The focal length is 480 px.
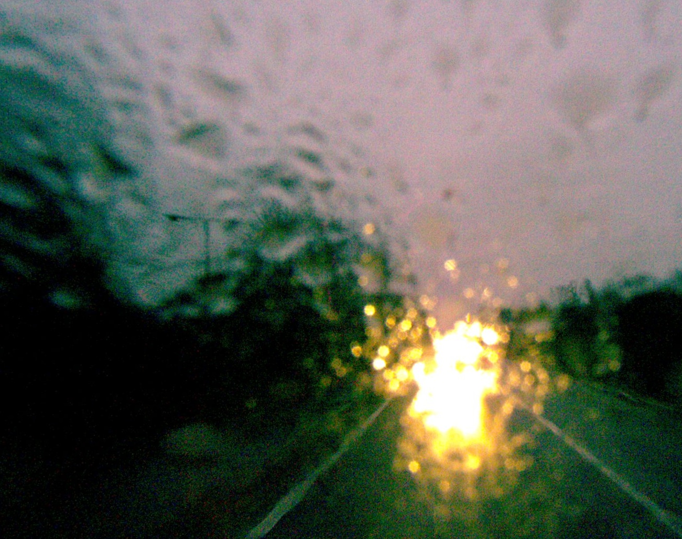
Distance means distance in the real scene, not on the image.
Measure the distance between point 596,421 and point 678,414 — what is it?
2517mm

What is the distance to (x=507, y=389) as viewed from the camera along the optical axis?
47.6 ft

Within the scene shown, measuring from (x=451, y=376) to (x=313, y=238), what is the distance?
39853 millimetres

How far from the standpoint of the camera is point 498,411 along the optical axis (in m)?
10.1

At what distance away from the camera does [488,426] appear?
8.56 m

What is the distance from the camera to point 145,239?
17470 millimetres

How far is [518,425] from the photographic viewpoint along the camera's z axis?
8.23 metres

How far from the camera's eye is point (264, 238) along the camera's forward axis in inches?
2221

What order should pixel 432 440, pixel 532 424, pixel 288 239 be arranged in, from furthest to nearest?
pixel 288 239 > pixel 532 424 > pixel 432 440

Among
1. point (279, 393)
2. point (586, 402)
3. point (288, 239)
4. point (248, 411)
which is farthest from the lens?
point (288, 239)

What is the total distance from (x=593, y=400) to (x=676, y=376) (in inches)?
314

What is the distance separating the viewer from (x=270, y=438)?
9848 millimetres

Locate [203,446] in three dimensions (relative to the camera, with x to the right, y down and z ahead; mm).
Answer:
(-2550, 3388, 9450)

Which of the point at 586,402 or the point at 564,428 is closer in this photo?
the point at 564,428

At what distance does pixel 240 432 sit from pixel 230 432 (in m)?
0.35

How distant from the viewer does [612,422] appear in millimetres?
8242

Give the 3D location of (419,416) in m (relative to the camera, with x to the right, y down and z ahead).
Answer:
(1.73, 3.26, 10.28)

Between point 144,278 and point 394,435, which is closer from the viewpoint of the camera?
point 394,435

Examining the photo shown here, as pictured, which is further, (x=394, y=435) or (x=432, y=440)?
(x=394, y=435)

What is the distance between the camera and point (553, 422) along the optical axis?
27.6 feet

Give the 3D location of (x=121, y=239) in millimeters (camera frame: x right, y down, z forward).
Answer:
(-8065, -922, 20922)

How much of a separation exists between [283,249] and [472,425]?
54.3 metres

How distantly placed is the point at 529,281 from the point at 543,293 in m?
0.10
